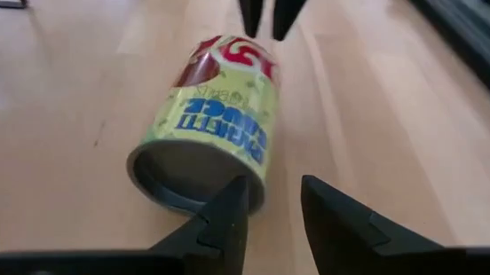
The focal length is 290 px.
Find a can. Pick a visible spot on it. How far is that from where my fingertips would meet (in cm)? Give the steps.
Where the fingertips would meet: pixel (280, 192), depth ≈ 10.9 cm
Can: pixel (204, 146), depth ≈ 11.6 cm
Forward = object depth - fingertip depth = 11.6 - 10.9 = 0.7 cm
Right of the fingertips ≈ -3.0 cm
Down from the fingertips ≈ -1.7 cm
Distance = √(forward² + right² + down²) = √(0.7² + (-3.0)² + (-1.7)²) = 3.5 cm
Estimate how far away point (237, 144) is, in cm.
11.9
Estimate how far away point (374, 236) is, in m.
0.064
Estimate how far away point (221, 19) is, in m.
0.307
